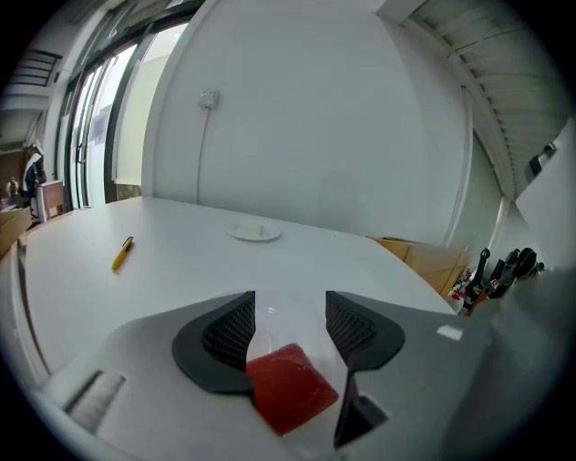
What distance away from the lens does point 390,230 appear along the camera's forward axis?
0.744 metres

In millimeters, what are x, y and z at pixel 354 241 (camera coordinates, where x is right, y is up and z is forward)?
(238, -41, 461)

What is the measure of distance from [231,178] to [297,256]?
49.1 cm

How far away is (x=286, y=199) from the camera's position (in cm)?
62.9

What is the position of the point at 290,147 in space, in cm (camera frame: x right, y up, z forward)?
(1.0, 36.7, 54.9)

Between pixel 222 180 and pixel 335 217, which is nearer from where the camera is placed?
pixel 222 180

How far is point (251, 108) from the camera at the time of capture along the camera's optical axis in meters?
0.473

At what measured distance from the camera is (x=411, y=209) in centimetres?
70.8

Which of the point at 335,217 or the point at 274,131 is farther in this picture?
the point at 335,217

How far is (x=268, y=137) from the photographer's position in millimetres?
527

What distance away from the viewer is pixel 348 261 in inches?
12.49

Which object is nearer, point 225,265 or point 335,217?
point 225,265

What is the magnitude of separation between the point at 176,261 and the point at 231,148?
1.769 ft

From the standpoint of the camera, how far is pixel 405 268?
1.065ft

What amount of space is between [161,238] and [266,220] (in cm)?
34.1

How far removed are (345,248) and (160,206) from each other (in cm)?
70.0

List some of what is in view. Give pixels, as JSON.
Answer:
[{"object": "meat", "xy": [293, 392]}]

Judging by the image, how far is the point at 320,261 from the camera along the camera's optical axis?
0.301 m
